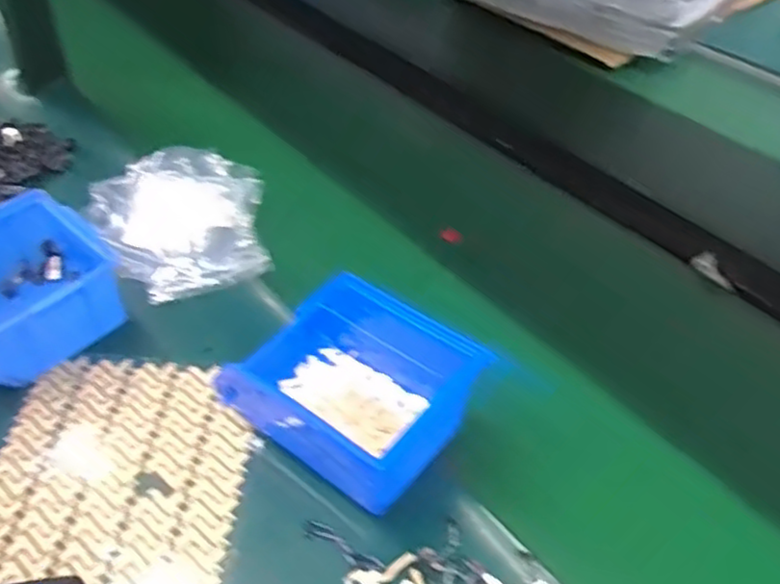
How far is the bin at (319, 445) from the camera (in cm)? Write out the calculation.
Edges: (221, 369), (397, 500)
Actual span ≈ 14.1 cm
Span in the image = √((397 - 221)² + (500 - 369)²) = 219 px
Focal length ≈ 730 px
Distance from the camera = focal length × actual span / span in the image = 730 × 14.1 / 219 = 47.0 cm
